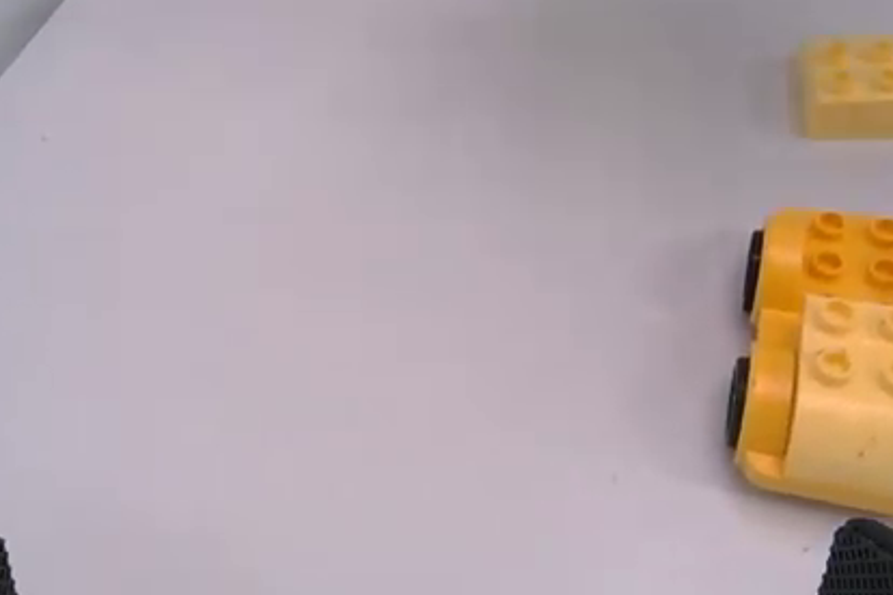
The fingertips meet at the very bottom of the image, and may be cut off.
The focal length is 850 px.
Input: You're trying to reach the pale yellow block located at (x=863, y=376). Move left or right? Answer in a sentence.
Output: To bring the tool in line with the pale yellow block located at (x=863, y=376), nudge it right.
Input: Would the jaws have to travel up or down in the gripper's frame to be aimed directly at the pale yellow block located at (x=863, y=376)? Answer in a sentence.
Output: In the tool frame, the vertical direction toward the pale yellow block located at (x=863, y=376) is down.
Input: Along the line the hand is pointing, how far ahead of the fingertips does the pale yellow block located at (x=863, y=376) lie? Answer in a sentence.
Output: The remaining forward travel before the fingers are even with the pale yellow block located at (x=863, y=376) is 11.0 centimeters.
